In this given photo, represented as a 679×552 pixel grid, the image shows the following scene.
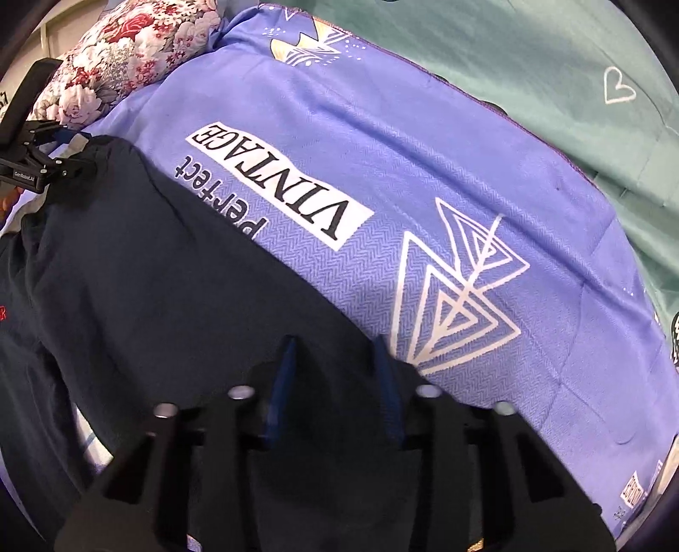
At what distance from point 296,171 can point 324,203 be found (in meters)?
0.04

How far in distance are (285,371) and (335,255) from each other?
6.8 centimetres

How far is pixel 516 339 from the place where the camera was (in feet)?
0.41

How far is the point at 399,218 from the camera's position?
5.86 inches

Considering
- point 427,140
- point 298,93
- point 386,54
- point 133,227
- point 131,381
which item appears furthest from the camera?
point 386,54

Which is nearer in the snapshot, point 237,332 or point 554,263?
point 237,332

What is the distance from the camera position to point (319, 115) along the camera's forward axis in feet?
0.63

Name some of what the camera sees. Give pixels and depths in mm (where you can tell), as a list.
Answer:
- pants (149, 297): 121 mm
- white triangle motif (454, 302): 132 mm
- teal bedspread (531, 55)

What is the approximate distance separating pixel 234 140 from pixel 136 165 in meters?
0.09

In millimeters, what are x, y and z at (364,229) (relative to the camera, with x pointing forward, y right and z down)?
(141, 16, -26)

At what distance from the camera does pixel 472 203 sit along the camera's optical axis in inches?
6.67

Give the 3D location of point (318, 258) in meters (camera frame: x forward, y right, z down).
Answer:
(0.137, -0.009, -0.010)

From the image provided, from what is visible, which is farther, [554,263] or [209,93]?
[209,93]

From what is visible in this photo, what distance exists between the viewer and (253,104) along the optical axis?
0.19 meters

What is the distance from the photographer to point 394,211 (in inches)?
5.98

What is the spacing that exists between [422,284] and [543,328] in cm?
9.6

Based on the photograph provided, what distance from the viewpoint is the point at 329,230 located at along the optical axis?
0.14m

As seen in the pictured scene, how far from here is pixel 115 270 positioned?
12.4cm
